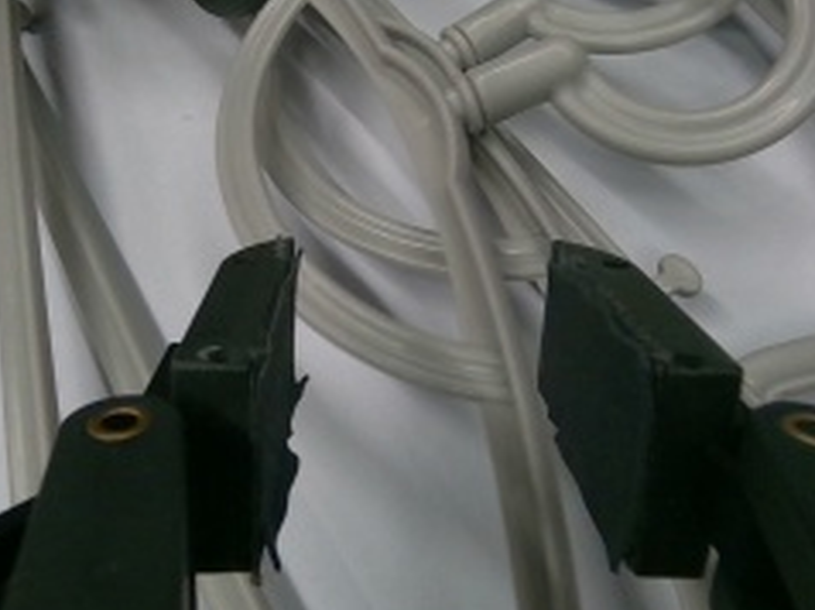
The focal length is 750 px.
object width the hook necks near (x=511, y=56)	0.6 inches
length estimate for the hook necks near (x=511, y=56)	1.2 inches
